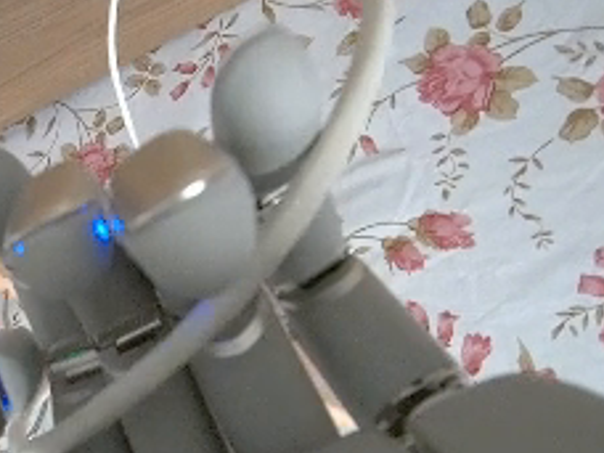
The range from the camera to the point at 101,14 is 57.1cm.
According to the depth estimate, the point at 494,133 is 54.3cm from the camera.
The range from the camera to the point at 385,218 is 53.8cm.
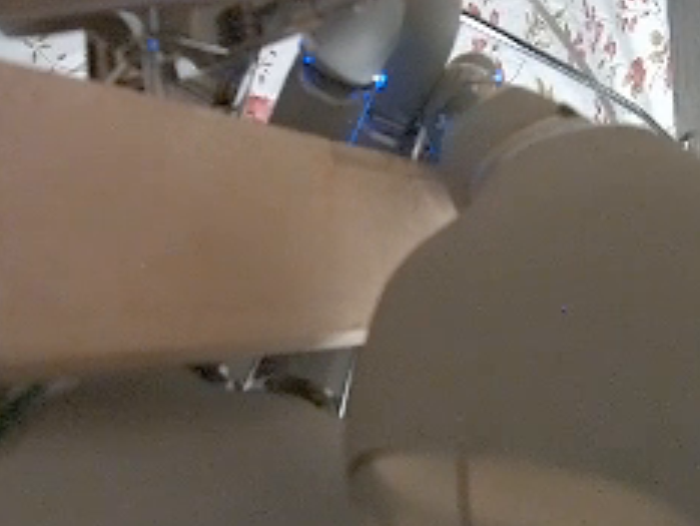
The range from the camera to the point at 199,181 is 7.8cm.
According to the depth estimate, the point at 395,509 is 6.0cm from the camera.
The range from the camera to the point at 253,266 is 8.3cm.
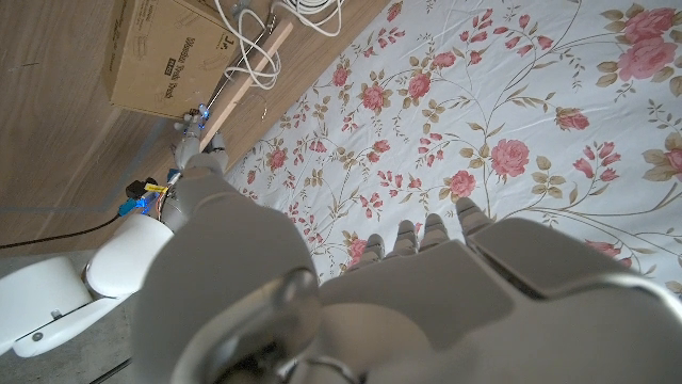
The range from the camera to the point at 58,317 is 25.7cm.
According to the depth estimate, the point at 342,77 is 63.6cm from the camera.
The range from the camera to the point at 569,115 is 40.5cm.
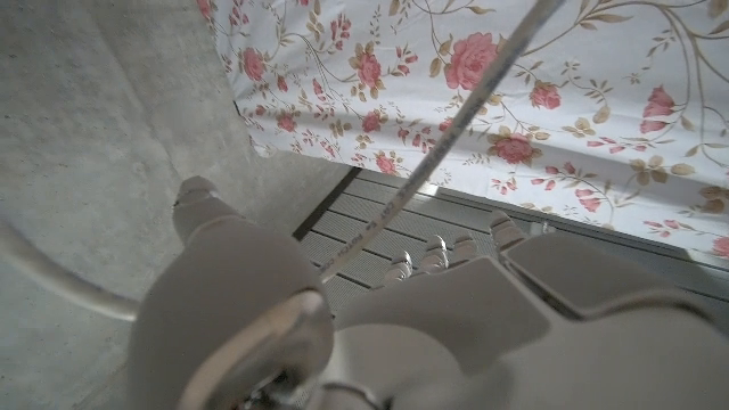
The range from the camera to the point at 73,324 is 78.6cm.
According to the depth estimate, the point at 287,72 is 67.6cm from the camera.
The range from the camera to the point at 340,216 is 154.1cm.
